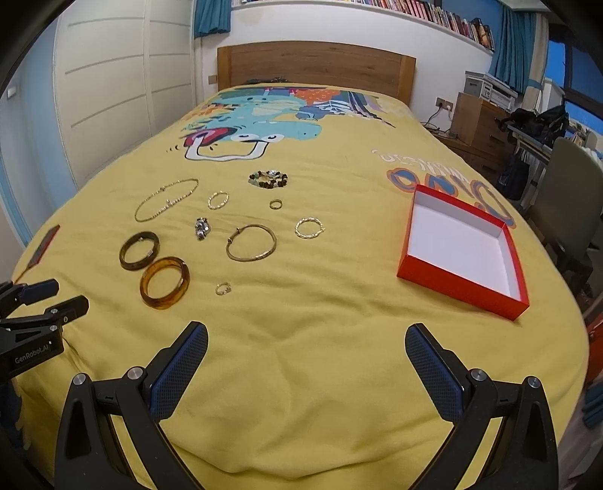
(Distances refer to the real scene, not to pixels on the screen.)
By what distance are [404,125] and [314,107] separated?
1.569ft

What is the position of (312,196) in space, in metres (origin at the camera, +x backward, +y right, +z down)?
(-0.382, 0.009, -0.102)

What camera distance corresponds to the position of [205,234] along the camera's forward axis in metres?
0.32

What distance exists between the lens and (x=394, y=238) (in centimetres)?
32.3

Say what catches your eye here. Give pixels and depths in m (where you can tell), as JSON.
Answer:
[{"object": "dark bangle", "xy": [139, 250]}, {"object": "open red box", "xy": [464, 251], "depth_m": 0.314}, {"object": "amber bangle", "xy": [164, 277]}, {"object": "thin gold hoop bangle", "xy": [251, 242]}]

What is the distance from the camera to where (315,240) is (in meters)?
0.31

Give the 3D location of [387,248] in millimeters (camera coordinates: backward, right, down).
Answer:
(-307, 112, -12)

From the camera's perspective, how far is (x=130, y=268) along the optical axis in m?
0.27

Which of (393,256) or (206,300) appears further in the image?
(393,256)

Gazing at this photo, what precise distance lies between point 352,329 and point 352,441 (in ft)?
0.36

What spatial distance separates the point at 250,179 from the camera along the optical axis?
1.363 ft

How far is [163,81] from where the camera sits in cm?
104.9

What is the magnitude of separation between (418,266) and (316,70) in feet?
5.92

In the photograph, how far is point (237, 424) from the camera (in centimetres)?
15.1

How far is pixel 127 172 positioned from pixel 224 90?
3.926 feet

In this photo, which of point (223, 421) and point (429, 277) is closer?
point (223, 421)

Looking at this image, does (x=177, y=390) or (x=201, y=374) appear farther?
(x=201, y=374)

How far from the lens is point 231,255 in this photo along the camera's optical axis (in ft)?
0.95
